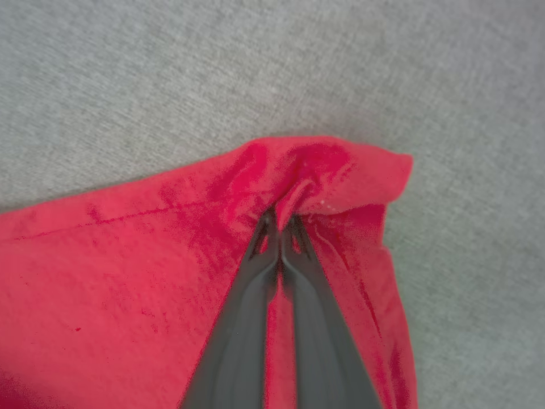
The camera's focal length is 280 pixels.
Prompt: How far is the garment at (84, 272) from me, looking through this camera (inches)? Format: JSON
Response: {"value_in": 4.3}

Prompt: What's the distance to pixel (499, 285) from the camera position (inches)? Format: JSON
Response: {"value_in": 4.4}

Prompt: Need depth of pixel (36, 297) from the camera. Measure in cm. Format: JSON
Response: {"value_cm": 11.2}

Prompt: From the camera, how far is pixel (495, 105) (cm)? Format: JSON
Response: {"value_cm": 10.0}

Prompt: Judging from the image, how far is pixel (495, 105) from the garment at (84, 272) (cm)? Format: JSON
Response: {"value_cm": 17.0}

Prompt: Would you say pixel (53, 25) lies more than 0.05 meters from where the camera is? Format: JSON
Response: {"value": true}

